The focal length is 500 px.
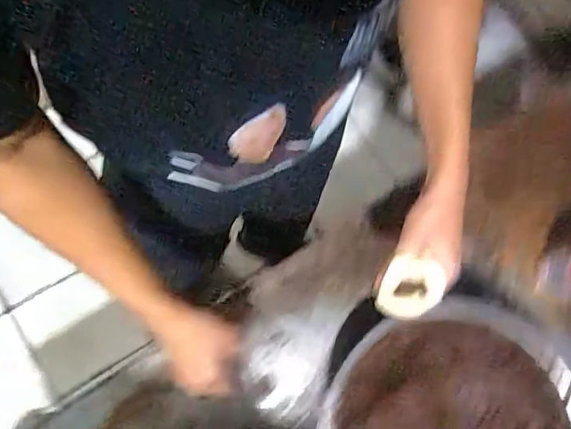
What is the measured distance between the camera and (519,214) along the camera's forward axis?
2.932ft

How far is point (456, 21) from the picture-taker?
1.694 feet

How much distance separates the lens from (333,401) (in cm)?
64.6

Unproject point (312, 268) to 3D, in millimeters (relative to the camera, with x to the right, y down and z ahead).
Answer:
(45, 89, 831)

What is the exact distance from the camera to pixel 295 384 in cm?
76.4

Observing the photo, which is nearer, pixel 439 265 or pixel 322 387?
pixel 439 265

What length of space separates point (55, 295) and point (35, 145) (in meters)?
1.25

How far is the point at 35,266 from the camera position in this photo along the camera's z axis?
167.0 centimetres

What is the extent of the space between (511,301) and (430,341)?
0.21 m

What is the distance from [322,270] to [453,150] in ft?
1.20

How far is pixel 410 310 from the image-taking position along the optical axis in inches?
21.20

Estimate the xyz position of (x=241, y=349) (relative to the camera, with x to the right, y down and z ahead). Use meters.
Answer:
(-0.068, 0.211, 0.791)

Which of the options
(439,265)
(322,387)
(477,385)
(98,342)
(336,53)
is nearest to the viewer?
(336,53)

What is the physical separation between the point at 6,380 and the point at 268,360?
3.970 ft

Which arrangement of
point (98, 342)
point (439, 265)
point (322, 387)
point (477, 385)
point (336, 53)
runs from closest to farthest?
point (336, 53) → point (439, 265) → point (477, 385) → point (322, 387) → point (98, 342)

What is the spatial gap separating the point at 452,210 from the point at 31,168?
1.320 ft

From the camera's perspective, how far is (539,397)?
0.68 metres

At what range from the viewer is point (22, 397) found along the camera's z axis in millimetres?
1599

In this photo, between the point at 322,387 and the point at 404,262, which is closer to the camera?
the point at 404,262

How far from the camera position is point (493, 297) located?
0.83 metres

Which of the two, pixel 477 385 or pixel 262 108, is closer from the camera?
pixel 262 108

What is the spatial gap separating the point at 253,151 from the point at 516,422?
0.52 meters

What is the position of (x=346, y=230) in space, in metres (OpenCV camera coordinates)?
(0.103, 0.026, 0.840)
